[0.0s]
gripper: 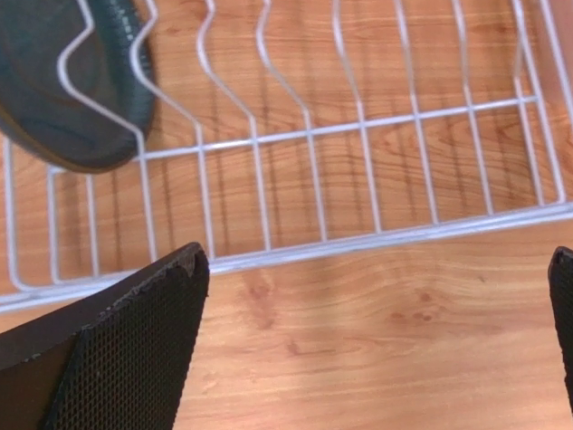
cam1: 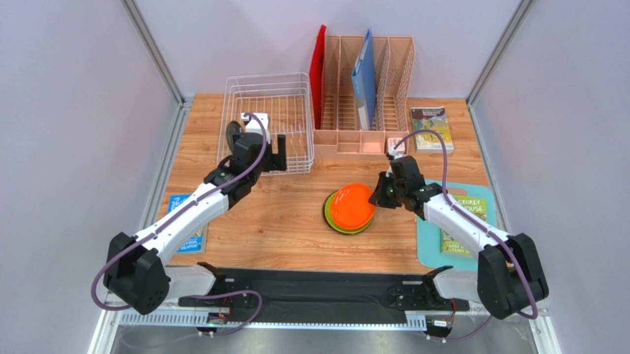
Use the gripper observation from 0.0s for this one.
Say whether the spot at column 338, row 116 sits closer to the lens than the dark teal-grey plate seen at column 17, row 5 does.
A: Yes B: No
B
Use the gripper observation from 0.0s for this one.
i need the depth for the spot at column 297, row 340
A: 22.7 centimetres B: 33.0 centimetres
B
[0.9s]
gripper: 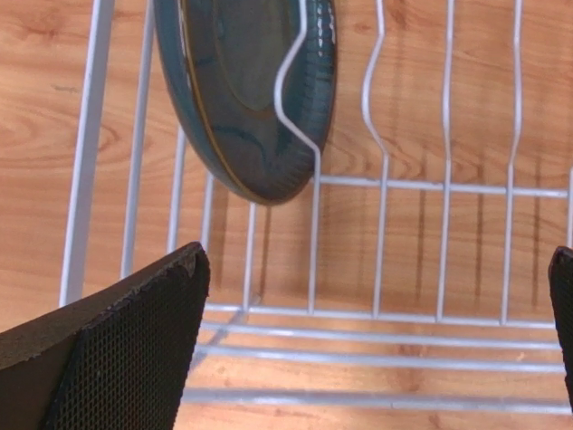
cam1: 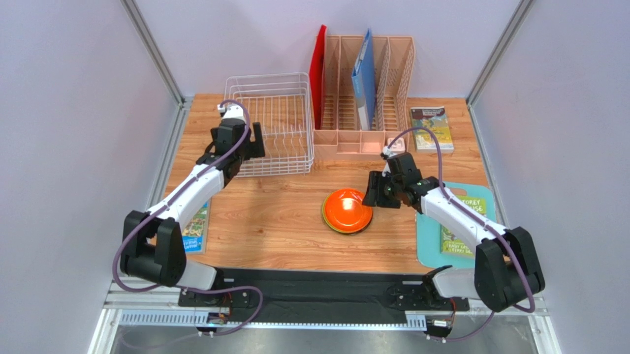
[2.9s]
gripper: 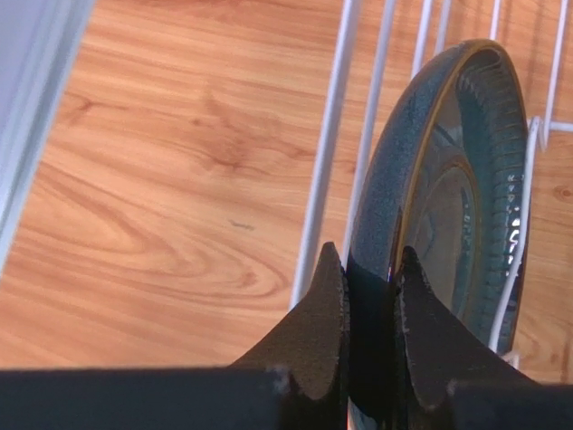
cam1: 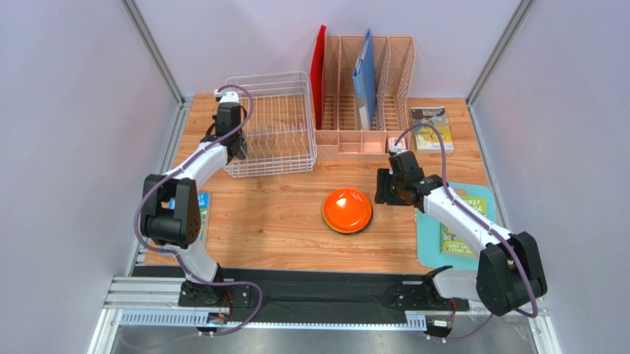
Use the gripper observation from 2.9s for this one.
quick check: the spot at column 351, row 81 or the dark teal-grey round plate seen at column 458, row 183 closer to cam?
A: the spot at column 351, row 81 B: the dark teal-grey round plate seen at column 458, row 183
B
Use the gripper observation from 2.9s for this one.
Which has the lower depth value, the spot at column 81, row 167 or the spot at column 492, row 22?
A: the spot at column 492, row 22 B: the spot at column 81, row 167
A
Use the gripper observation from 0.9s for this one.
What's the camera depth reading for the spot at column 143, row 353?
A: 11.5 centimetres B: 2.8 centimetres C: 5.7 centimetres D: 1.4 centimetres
A
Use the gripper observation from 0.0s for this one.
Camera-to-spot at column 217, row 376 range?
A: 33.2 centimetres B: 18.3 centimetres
A
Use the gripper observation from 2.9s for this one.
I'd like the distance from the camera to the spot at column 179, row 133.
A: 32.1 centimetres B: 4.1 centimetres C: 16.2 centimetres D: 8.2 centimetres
A
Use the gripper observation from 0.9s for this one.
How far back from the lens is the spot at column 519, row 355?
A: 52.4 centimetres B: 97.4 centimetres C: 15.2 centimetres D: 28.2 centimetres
D
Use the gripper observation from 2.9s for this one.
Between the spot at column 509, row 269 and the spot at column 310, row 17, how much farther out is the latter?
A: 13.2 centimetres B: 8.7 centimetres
B
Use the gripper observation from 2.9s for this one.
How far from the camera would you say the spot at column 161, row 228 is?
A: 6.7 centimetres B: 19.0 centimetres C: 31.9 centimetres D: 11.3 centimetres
C
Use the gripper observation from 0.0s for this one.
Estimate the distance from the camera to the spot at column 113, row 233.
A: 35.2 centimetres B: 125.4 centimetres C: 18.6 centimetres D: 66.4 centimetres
A
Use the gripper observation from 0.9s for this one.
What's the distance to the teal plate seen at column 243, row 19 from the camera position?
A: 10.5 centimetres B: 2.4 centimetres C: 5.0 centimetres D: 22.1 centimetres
D
